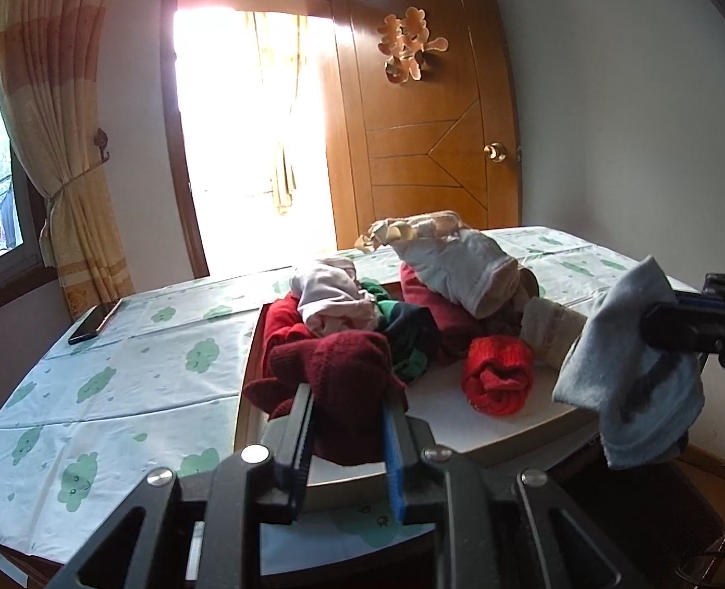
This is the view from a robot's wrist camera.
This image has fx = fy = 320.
pixel of the black phone	(x=94, y=322)
depth to the dark red garment located at (x=346, y=374)	10.1 centimetres
pixel (x=435, y=132) to pixel (x=614, y=388) dist	114.7 centimetres
bright red roll pixel	(x=498, y=374)
